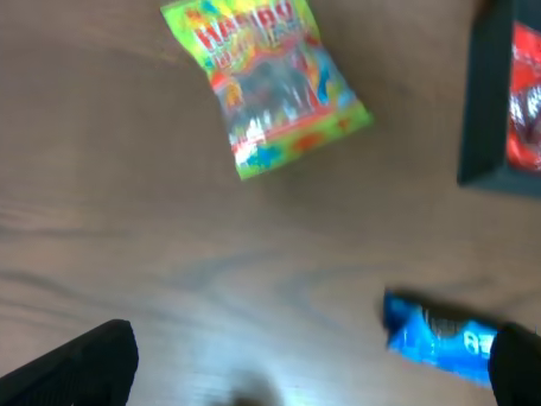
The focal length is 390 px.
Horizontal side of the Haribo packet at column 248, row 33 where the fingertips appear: right
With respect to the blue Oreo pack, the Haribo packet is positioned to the left in the frame.
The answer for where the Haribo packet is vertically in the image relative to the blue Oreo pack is up.
